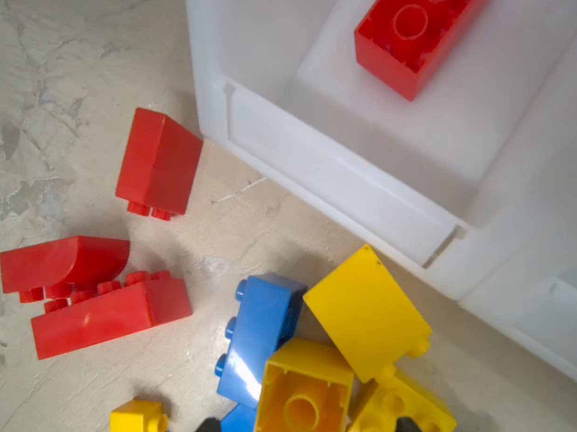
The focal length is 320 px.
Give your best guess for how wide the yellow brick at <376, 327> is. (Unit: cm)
3.2 centimeters.
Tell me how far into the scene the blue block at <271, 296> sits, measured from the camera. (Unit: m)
0.127 meters.
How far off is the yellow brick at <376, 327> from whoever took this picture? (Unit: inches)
4.7 inches.
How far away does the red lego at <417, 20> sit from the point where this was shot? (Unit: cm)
12.4 centimeters.
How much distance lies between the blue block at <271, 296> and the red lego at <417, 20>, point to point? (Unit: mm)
118 millimeters.
